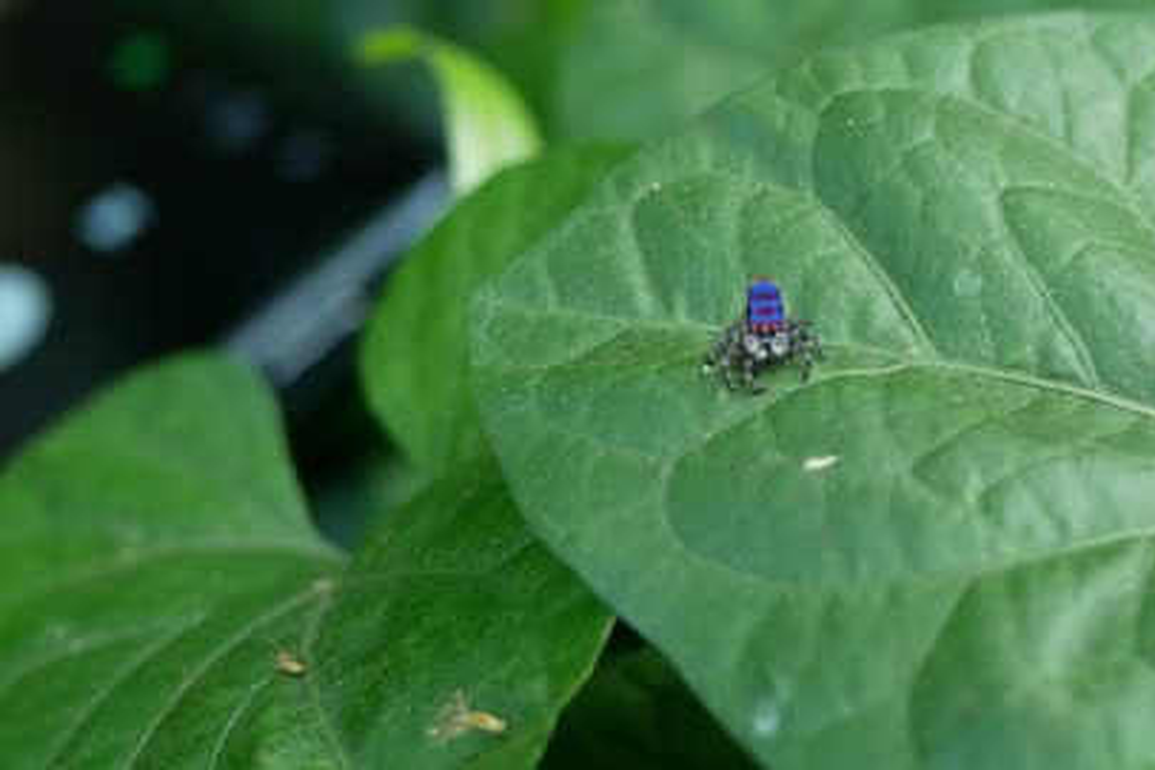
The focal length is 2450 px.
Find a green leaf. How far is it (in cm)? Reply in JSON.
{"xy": [446, 292], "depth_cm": 16.0}
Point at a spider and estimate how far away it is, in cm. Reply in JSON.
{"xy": [762, 337], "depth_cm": 12.4}
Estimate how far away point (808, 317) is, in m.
0.130
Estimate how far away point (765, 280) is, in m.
0.130
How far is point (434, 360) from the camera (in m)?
0.160
